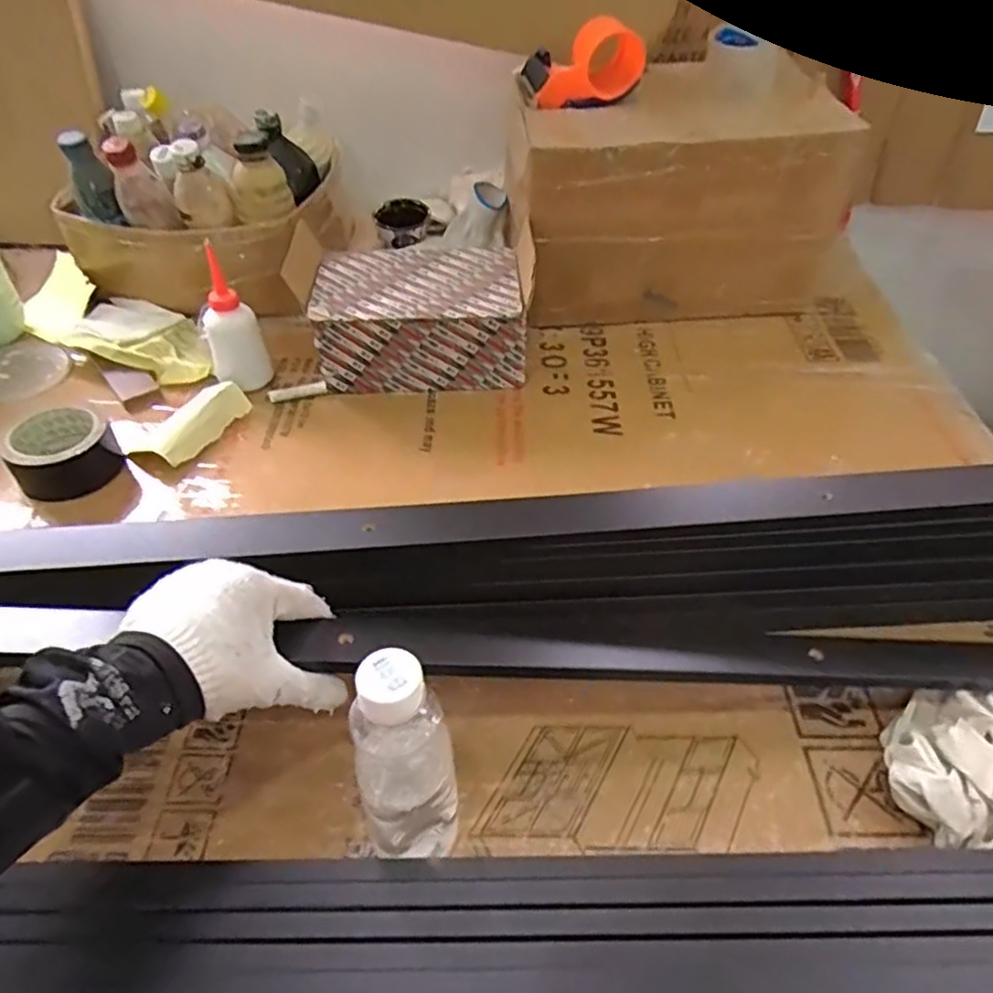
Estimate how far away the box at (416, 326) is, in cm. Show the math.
Endpoints: (305, 314), (526, 314)
Physical size ≈ 25.3 cm
Size in the image = 526 - 305 = 221 px
Focal length ≈ 690 px
Distance = focal length * physical size / size in the image = 690 * 25.3 / 221 = 79.0 cm
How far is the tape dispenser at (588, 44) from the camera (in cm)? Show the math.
Endpoints: (525, 104), (641, 37)
Physical size ≈ 15.8 cm
Size in the image = sqrt((641 - 525)^2 + (104 - 37)^2) = 134 px
Distance = focal length * physical size / size in the image = 690 * 15.8 / 134 = 81.4 cm
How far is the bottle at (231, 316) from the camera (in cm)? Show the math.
Endpoints: (206, 240), (251, 391)
Physical size ≈ 17.1 cm
Size in the image = sqrt((251 - 206)^2 + (391 - 240)^2) = 158 px
Distance = focal length * physical size / size in the image = 690 * 17.1 / 158 = 74.7 cm
